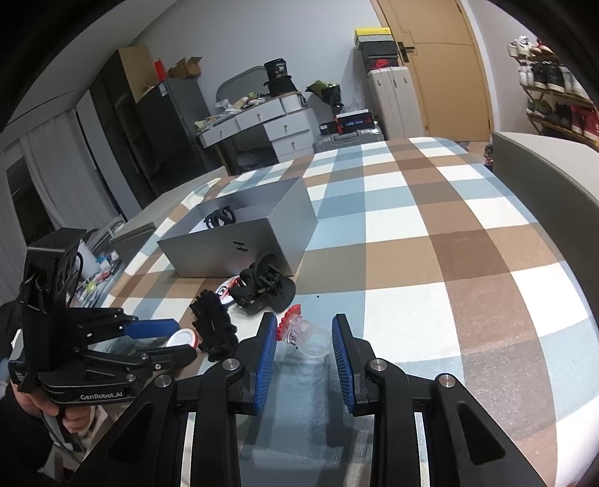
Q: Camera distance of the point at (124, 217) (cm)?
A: 249.3 cm.
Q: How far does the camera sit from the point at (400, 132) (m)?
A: 1.360 m.
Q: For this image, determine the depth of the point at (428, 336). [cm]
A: 12.8 cm.
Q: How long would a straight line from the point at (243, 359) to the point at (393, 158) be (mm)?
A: 444 mm.
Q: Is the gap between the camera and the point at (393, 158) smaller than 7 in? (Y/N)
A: N.
